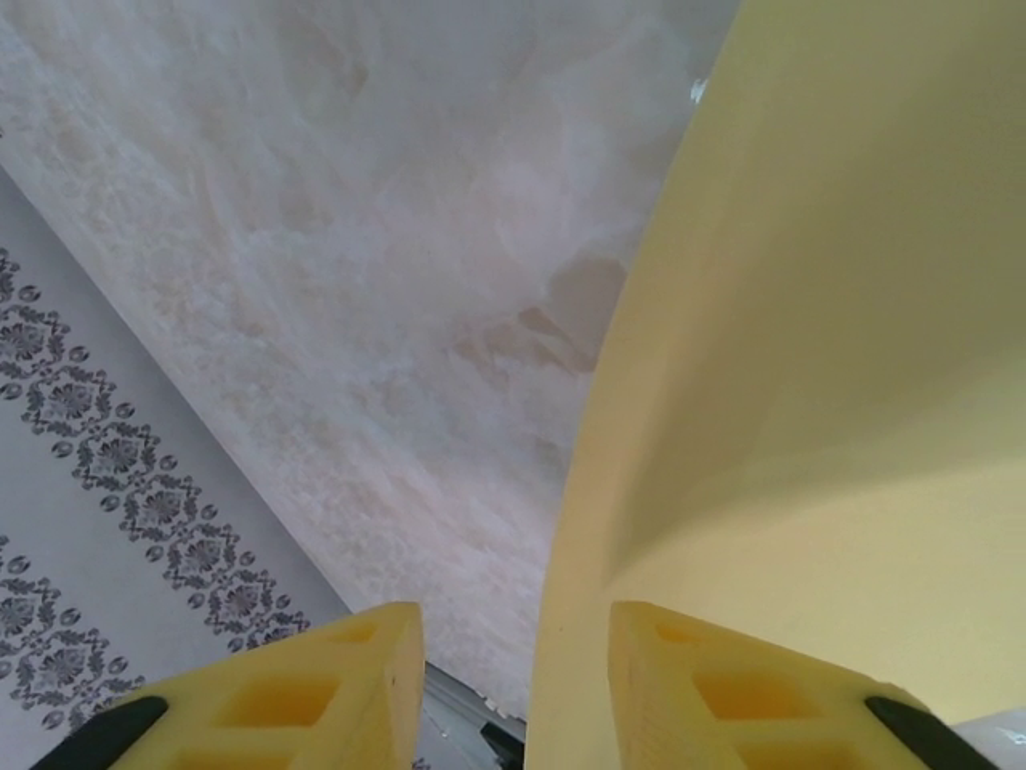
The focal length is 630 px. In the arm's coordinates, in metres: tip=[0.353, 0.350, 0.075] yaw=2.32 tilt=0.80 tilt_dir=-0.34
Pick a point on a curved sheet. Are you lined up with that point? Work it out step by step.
Curved sheet: pixel (836, 352)
Going straight down, the gripper lands at: (708, 422)
Offset right in the image ≈ 0.016 m
Offset up in the image ≈ 0.026 m
Image right, in the arm's axes = (cos(yaw), sin(yaw)) = (cos(2.32), sin(2.32)) = (-0.681, 0.732)
Image up, in the arm's axes = (-sin(yaw), cos(yaw)) = (-0.732, -0.681)
Move = offset right × image right + offset up × image up = 0.016 × (-0.681, 0.732) + 0.026 × (-0.732, -0.681) = (-0.030, -0.006) m
Goal = tip + move = (0.353, 0.350) + (-0.030, -0.006) = (0.323, 0.344) m
Length of the move = √((-0.030)² + (-0.006)²) = 0.031 m
Lined up (within 0.02 m)? 0.031 ≥ 0.02, so no
